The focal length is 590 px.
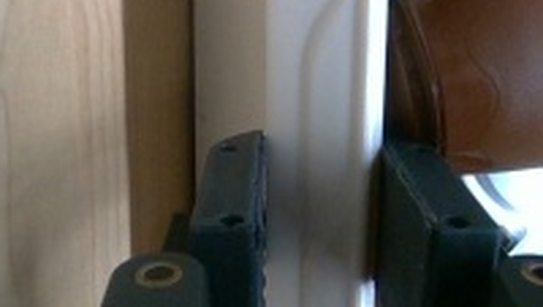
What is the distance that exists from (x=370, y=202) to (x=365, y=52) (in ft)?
0.077

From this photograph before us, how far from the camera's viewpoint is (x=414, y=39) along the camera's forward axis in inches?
4.03

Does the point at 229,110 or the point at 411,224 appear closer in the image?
the point at 411,224

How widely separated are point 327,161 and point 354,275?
0.019 meters

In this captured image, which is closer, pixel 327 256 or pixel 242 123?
pixel 327 256

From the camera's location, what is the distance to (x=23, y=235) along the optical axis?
0.100 metres

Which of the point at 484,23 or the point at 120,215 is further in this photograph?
the point at 120,215

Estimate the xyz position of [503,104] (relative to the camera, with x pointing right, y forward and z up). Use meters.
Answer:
(0.042, 0.107, 0.009)

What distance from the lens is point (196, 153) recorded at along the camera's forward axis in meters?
0.148

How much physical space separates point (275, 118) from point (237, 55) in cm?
2.5

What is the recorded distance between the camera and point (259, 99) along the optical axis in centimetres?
11.0

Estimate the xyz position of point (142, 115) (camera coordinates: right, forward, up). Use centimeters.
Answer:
(-2.9, 13.2, 0.8)

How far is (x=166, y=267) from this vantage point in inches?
2.78

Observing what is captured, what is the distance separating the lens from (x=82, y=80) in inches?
4.39

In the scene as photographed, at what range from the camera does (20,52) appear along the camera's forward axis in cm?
9.6

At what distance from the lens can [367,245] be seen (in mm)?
95

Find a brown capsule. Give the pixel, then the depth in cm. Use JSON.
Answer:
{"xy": [500, 63], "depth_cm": 10.6}
